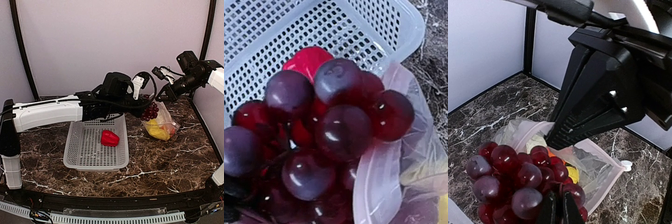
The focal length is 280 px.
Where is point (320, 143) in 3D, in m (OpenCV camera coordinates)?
(-0.005, 0.011, 0.100)

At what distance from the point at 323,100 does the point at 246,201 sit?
0.049 metres

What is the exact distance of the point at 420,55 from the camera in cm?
38.4

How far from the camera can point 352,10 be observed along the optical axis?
0.419 metres

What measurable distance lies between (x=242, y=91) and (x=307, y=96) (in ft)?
1.239

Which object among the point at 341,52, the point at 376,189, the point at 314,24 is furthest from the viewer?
the point at 314,24

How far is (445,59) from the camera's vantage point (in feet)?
1.219

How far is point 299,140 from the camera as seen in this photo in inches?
4.43

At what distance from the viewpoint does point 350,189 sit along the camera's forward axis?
107 millimetres

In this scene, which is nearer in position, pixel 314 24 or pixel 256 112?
pixel 256 112

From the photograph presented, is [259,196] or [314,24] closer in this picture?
[259,196]

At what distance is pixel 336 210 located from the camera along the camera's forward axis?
0.109 metres

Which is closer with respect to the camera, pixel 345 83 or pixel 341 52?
pixel 345 83

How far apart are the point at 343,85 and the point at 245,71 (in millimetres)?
400

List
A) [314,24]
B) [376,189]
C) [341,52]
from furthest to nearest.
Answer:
1. [314,24]
2. [341,52]
3. [376,189]

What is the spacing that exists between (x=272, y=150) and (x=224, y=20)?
0.375 metres

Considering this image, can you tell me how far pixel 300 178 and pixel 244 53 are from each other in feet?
1.368

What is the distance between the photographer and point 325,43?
1.407ft

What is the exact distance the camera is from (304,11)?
1.507ft

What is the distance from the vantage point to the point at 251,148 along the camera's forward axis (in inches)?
3.85

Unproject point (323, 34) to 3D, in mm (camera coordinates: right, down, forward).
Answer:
(-21, -121, 435)

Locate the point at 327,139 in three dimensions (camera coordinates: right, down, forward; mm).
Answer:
(-3, 10, 98)

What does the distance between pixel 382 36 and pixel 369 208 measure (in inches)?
13.03
